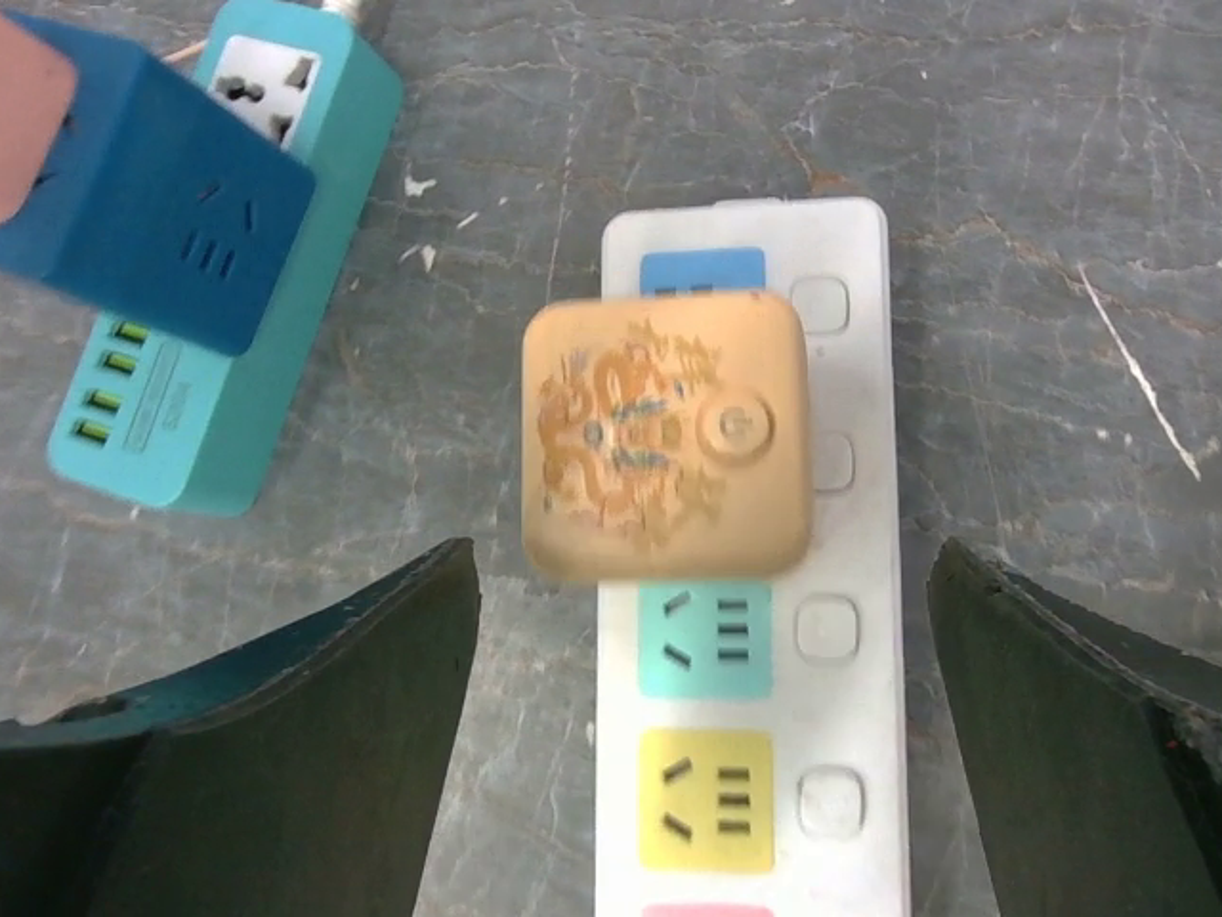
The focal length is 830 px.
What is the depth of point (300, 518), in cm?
26.1
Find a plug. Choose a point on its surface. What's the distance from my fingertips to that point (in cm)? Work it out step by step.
Where the fingertips would meet: at (703, 554), depth: about 15.0 cm
Plug: at (151, 228), depth: about 19.4 cm
Forward = object depth - fingertip depth = 19.4 - 15.0 = 4.4 cm
Right of the fingertips: about -13.1 cm
Down from the fingertips: about -7.2 cm
Total distance = sqrt(forward^2 + right^2 + down^2) = sqrt(4.4^2 + (-13.1)^2 + (-7.2)^2) = 15.6 cm
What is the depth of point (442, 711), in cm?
12.9
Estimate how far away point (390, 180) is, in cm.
27.3
